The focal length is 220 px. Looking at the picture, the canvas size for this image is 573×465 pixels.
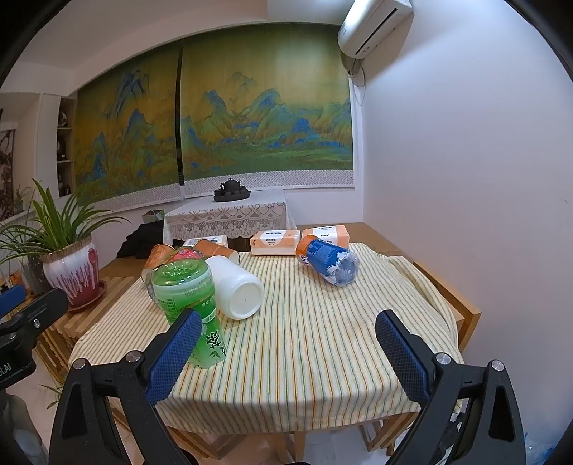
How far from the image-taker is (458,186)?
716 millimetres

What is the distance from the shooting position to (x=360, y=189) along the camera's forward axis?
72.91 inches

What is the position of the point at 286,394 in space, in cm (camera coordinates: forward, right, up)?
(19.2, 0.0, -15.1)

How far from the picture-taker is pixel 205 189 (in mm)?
1781

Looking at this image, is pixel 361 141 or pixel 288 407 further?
pixel 361 141

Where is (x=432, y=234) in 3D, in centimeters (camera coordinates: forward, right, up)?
(96.1, 75.3, 6.8)

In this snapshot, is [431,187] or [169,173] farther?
[169,173]

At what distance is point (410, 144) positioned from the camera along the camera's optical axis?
3.386 feet

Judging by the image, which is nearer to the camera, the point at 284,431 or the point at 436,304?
the point at 284,431

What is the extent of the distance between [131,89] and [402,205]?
8.437 feet

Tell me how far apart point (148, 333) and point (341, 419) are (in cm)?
29.5

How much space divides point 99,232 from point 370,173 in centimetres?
281.1

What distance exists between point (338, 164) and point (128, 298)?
180.2cm

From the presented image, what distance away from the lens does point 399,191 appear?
1254 millimetres

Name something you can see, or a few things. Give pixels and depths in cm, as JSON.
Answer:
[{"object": "white cup", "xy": [235, 286], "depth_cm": 28.4}]

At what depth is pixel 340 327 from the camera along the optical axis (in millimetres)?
287

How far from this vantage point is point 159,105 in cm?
142.9

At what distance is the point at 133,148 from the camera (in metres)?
1.545
